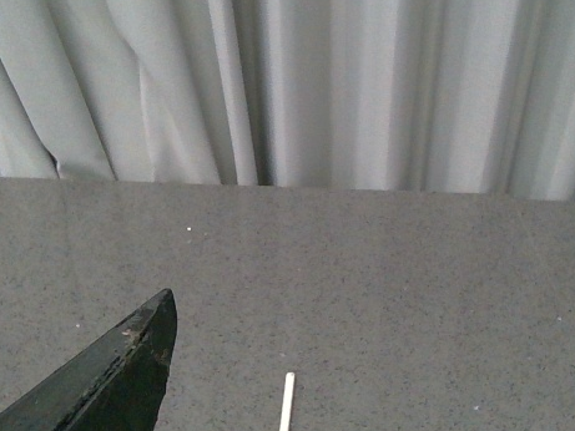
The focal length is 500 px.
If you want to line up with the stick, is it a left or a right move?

Left.

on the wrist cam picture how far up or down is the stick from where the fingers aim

Down: 273 mm.

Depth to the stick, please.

Approx. 414 mm.

